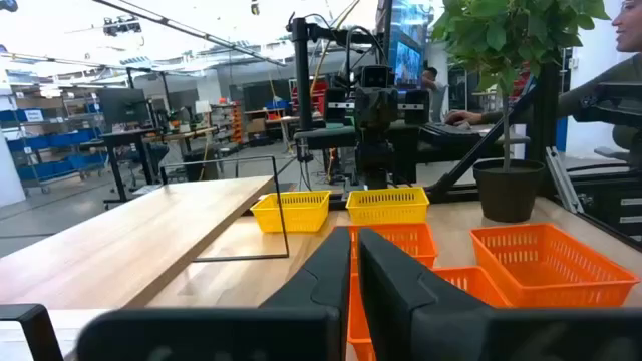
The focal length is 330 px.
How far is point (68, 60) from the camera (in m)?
4.175
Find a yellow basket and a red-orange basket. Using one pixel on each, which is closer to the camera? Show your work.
Yellow basket: at (397, 205), depth: about 62.9 cm
Red-orange basket: at (549, 272), depth: about 44.5 cm
Comparison: 44.5 < 62.9
Closer to the camera: red-orange basket
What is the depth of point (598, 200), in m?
0.693
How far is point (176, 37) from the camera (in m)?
4.294
